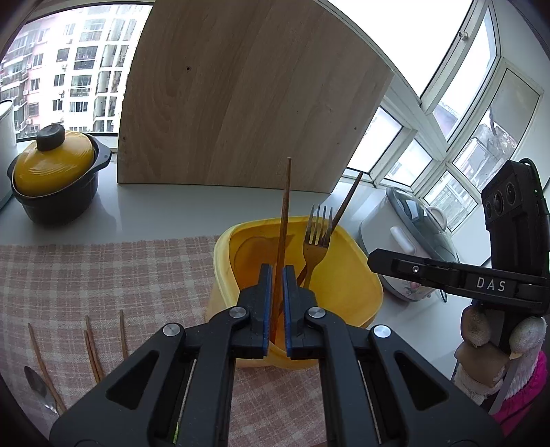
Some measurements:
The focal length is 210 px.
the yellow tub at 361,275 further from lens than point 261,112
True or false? false
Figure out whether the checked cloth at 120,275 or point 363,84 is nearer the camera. the checked cloth at 120,275
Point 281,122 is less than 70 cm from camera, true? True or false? true
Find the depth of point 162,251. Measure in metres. 0.257 m from the camera.
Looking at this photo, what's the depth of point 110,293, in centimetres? Maybe 18.0 cm.
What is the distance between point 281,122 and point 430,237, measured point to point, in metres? Looks like 0.400 m.
